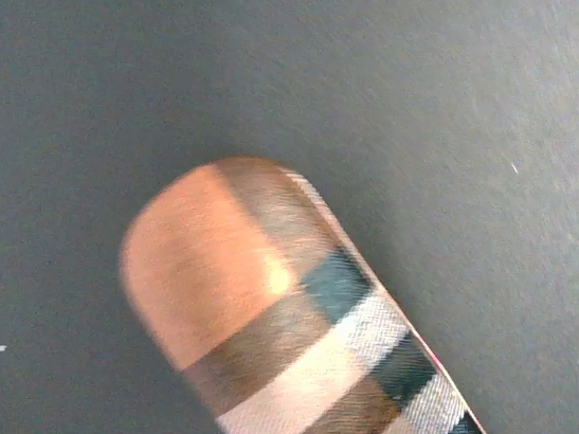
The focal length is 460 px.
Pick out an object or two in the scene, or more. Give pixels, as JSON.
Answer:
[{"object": "case", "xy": [291, 322]}]

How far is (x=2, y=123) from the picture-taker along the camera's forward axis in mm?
176

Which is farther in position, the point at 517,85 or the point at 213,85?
the point at 213,85

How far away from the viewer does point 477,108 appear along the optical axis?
140 millimetres

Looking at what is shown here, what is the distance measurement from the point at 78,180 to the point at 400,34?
123 millimetres

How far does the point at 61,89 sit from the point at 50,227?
0.164 feet

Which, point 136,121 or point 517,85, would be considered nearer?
point 517,85

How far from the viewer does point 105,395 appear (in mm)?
187

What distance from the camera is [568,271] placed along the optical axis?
14.2cm

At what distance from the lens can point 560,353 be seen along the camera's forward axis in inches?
5.77

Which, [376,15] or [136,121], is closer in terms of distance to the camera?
[376,15]

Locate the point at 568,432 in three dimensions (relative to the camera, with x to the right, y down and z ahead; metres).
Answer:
(0.098, 0.076, 0.150)

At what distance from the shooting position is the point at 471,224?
5.77 inches

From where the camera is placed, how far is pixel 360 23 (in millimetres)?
144

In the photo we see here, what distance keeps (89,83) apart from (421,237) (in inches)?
4.95

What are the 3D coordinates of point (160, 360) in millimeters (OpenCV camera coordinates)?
(-48, 54, 180)

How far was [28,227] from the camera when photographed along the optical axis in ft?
0.595

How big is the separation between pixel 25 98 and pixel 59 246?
5.4 cm
